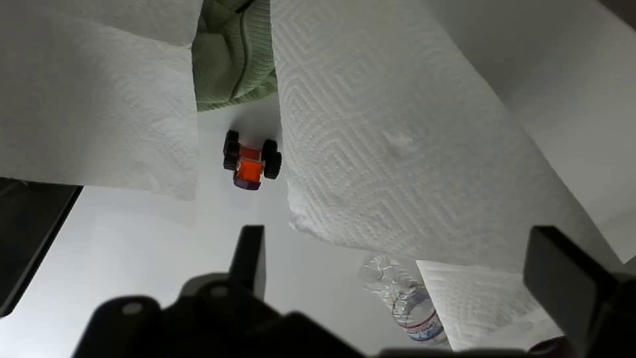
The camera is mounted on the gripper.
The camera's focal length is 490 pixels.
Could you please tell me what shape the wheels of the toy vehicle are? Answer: The wheels are round.
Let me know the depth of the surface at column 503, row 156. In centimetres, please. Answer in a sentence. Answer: The depth of the surface at column 503, row 156 is 29.0 centimetres.
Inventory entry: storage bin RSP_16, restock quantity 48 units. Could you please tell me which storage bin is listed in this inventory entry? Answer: Storage bin RSP_16
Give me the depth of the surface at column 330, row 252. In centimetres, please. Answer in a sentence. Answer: The surface at column 330, row 252 sits 61.3 centimetres from the camera.
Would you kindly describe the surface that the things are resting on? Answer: They are resting on a plain, smooth white surface.
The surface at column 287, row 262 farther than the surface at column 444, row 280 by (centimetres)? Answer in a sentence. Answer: Along the viewing axis, the surface at column 287, row 262 lies beyond the surface at column 444, row 280 by 31.6 centimetres.
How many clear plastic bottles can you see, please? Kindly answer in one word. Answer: One
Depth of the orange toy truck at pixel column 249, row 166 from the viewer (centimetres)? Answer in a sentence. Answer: The distance between the camera and the orange toy truck at pixel column 249, row 166 comes out to 46.2 centimetres.
